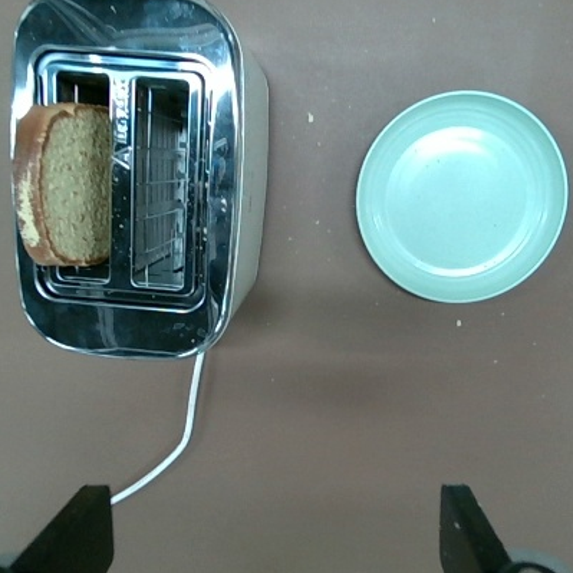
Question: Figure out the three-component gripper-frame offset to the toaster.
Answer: left: 104 mm / up: 211 mm / forward: 201 mm

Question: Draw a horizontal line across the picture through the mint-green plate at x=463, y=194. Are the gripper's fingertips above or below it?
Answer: below

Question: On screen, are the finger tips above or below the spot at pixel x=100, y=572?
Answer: above

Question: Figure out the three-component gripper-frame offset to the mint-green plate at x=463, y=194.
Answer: right: 155 mm / up: 118 mm / forward: 387 mm

